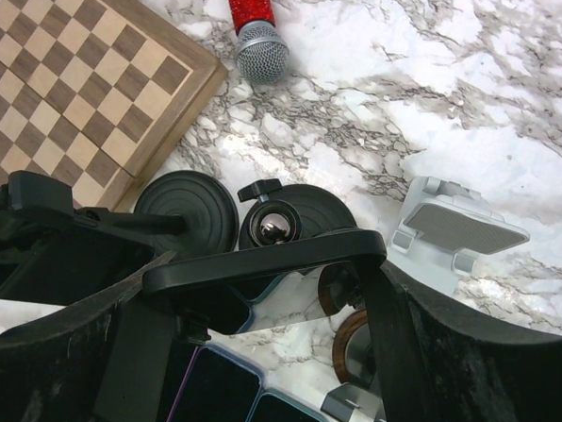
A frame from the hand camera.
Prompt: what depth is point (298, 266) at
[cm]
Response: 10.1cm.

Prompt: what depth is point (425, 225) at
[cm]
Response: 25.8cm.

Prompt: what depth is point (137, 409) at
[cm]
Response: 10.4cm.

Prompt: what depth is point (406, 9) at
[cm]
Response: 34.9cm.

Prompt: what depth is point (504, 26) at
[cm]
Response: 32.9cm.

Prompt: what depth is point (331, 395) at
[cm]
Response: 30.5cm.

